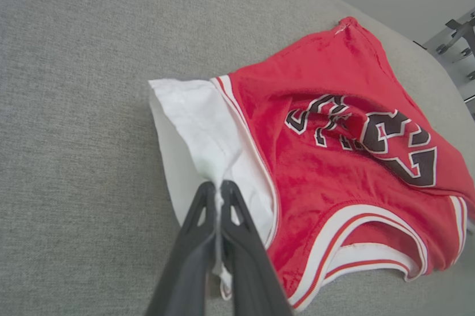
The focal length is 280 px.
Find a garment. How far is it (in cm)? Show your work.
Position in the image: (334, 154)
Edges: (256, 64), (413, 278)
Apparent span = √((413 − 256)² + (278 − 64)²) = 265 px
Actual span ≈ 25.0 cm
Depth = focal length × actual span / apparent span = 280 × 25.0 / 265 = 26.4 cm
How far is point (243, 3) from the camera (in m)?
0.29
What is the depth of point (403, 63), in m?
0.44
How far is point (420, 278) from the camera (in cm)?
27.4
